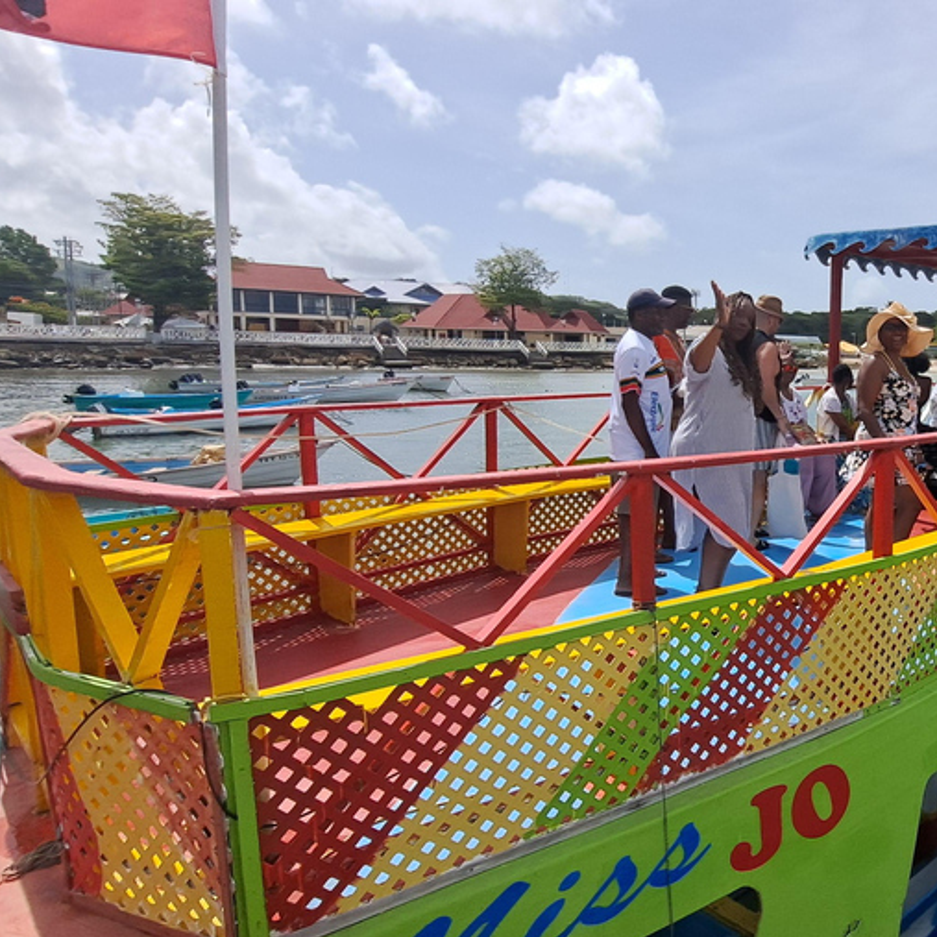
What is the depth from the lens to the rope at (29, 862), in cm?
240.6
